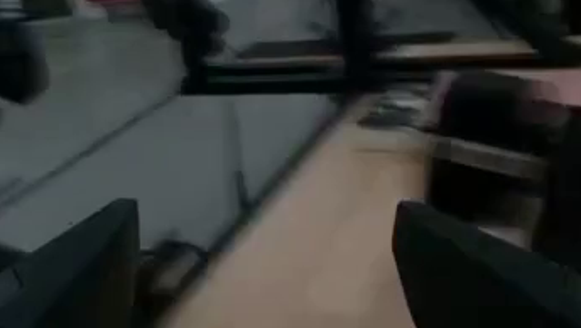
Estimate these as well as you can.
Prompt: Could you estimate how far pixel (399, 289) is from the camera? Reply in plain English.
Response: Pixel (399, 289) has a depth from the camera of 14.4 inches.

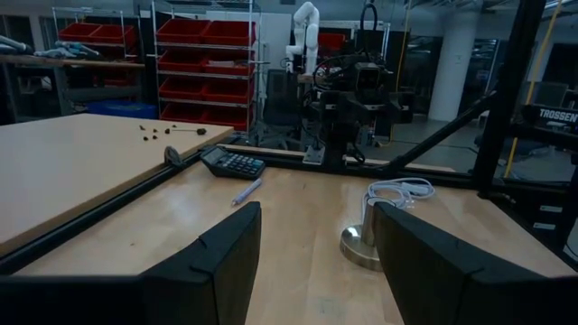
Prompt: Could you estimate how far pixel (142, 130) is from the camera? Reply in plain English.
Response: Pixel (142, 130) has a depth from the camera of 41.2 inches.

